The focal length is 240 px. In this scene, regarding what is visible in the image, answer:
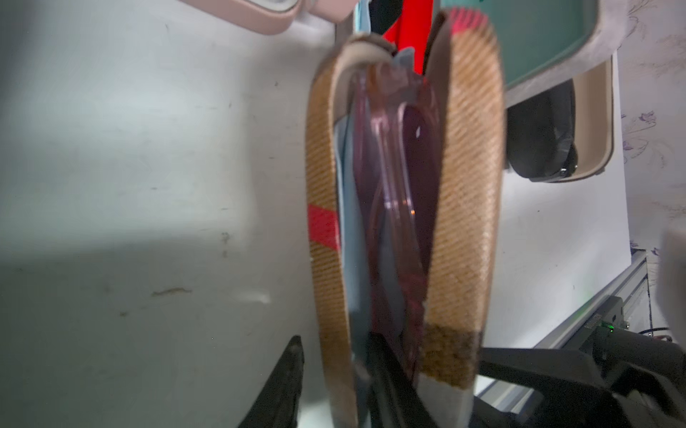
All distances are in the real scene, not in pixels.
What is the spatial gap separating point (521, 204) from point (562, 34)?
16.0cm

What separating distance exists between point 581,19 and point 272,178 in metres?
0.119

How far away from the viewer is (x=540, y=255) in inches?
9.02

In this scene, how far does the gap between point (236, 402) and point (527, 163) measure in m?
0.207

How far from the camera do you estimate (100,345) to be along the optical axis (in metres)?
0.073

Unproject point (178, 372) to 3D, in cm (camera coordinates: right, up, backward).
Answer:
(-5.6, -5.2, -8.3)

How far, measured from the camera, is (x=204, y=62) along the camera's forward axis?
0.088m

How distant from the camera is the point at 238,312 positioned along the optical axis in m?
0.093

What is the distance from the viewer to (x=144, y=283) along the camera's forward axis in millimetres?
79

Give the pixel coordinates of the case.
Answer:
[463,186]

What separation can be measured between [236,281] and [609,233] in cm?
49.6

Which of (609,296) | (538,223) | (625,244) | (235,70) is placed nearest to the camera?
(235,70)

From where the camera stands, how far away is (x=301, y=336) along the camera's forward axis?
0.346ft

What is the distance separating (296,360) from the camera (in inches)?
3.21

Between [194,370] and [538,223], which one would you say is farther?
[538,223]

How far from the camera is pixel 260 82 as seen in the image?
0.097 meters

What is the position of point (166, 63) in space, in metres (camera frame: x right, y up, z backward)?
(-0.059, 0.047, -0.082)
